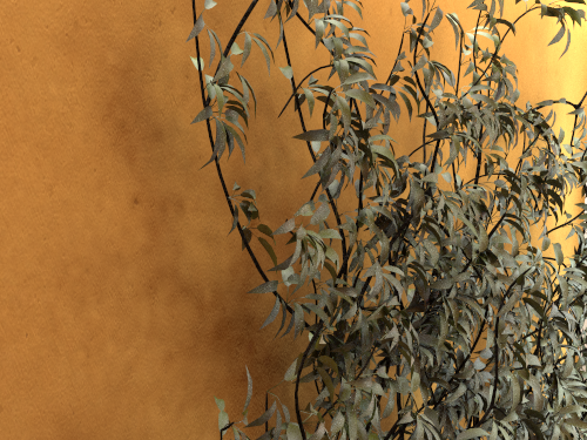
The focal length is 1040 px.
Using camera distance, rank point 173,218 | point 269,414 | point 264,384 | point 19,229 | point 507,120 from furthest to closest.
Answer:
point 507,120, point 264,384, point 173,218, point 269,414, point 19,229

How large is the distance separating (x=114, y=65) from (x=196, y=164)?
0.99 feet

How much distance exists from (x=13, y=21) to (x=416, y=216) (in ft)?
3.25

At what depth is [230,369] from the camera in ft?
7.30

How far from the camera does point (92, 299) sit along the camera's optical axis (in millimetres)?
1864

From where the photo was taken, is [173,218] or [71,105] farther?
[173,218]

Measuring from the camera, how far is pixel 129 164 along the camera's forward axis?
6.42 ft

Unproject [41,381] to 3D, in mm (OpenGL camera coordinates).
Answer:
(-434, -279, -1755)

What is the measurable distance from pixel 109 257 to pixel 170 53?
0.44m

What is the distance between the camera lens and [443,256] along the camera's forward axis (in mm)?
2511

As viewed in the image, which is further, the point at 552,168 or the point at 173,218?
the point at 552,168

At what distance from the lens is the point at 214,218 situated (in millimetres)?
2180

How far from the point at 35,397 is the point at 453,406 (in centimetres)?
115

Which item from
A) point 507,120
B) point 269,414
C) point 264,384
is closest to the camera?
point 269,414

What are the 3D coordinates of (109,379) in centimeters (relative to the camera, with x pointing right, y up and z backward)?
(-34, -30, -190)

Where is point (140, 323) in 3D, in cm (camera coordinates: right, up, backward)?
(-29, -20, -198)

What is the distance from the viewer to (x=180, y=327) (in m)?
2.08

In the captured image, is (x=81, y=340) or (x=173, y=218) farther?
(x=173, y=218)

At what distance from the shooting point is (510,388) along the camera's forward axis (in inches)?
107

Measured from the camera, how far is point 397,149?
288 centimetres

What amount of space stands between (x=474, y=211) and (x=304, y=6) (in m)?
0.63

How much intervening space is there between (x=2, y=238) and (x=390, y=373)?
143 cm

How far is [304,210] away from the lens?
1.89 m
